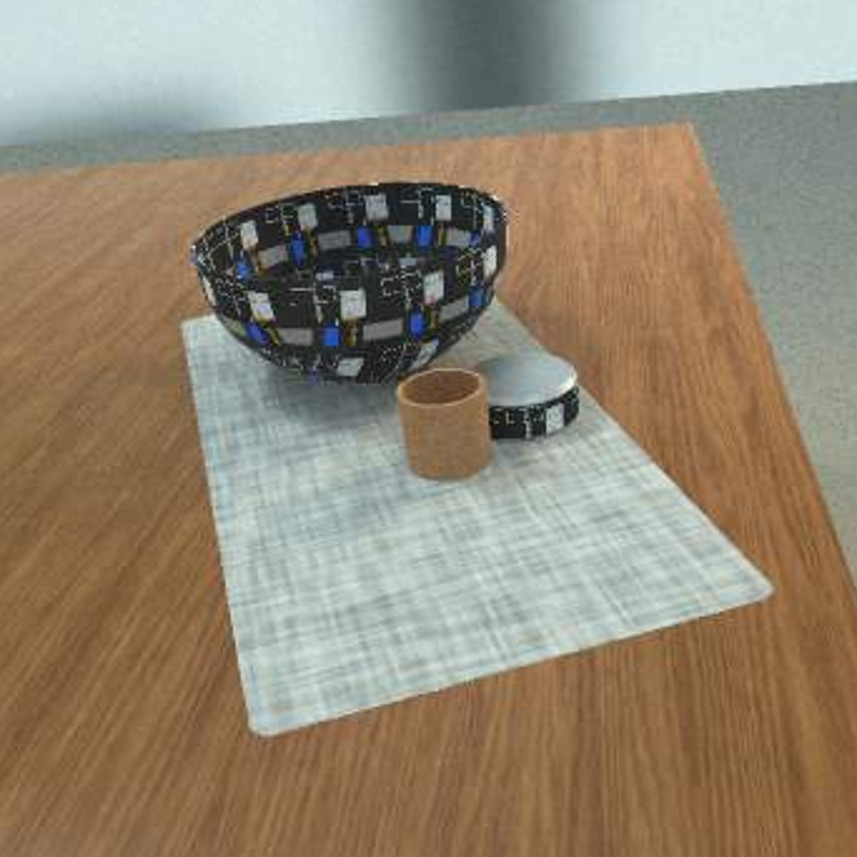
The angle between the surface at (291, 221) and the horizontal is 84 deg.
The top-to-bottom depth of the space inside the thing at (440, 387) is 5.2 cm.
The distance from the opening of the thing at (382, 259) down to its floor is 11.4 cm.
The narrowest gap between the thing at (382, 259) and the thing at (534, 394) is 3.5 cm.
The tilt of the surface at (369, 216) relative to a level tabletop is 81 deg.
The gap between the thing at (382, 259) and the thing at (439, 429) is 5.5 cm.
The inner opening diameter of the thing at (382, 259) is 24.6 cm.
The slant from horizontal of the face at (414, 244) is 66 deg.
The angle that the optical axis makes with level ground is 27 deg.
